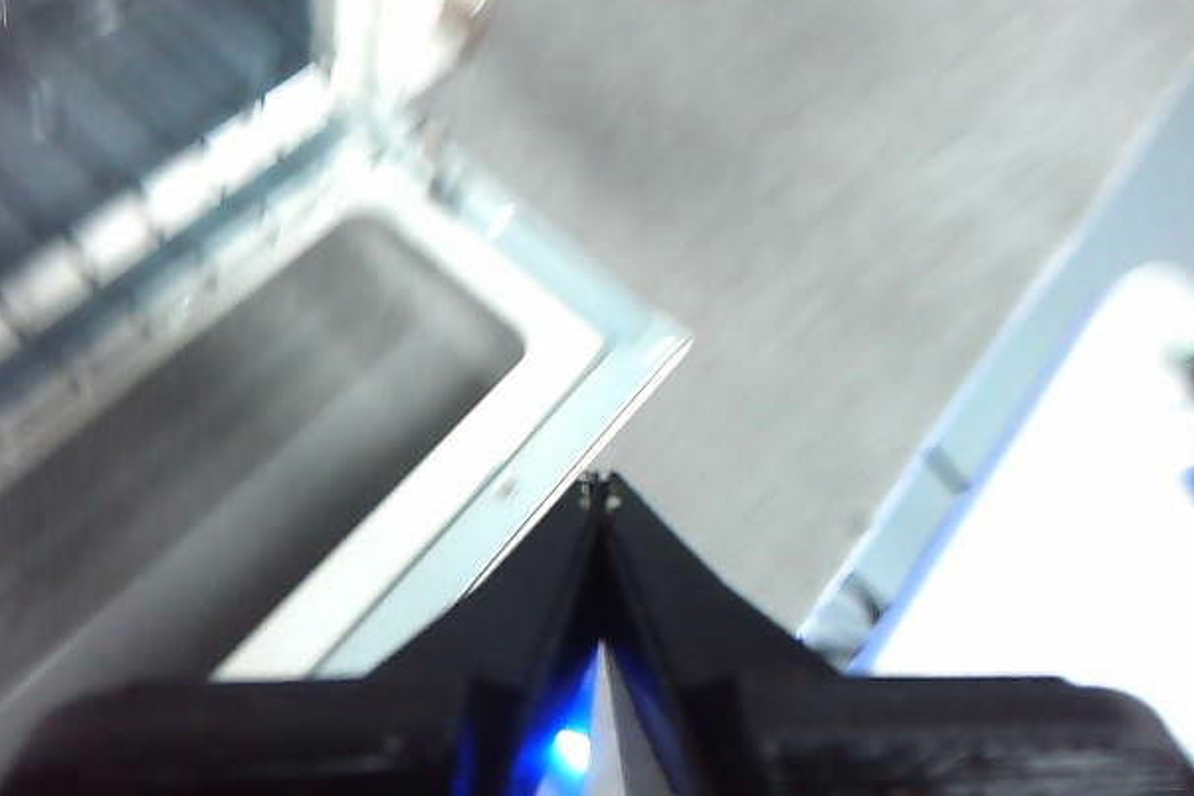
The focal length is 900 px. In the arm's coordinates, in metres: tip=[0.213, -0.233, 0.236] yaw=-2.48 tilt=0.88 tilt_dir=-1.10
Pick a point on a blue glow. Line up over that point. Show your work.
Blue glow: pixel (569, 755)
Going straight down, the gripper lands at: (460, 705)
Gap right in the picture ≈ -0.007 m, ignoring height (the point only appears right of the landing spot because of the viewpoint)
Gap up in the picture ≈ -0.027 m
Picture right, in the arm's axes = (cos(yaw), sin(yaw)) = (cos(-2.48), sin(-2.48)) = (-0.789, -0.614)
Picture up, in the arm's axes = (-sin(yaw), cos(yaw)) = (0.614, -0.789)
Move = gap right × picture right + gap up × picture up = -0.007 × (-0.789, -0.614) + (-0.027) × (0.614, -0.789) = (-0.011, 0.026) m
Goal = tip + move = (0.213, -0.233) + (-0.011, 0.026) = (0.202, -0.207) m
Distance to move = √((-0.011)² + 0.026²) = 0.028 m
Already lined up (within 0.02 m)? 0.028 ≥ 0.02, so no
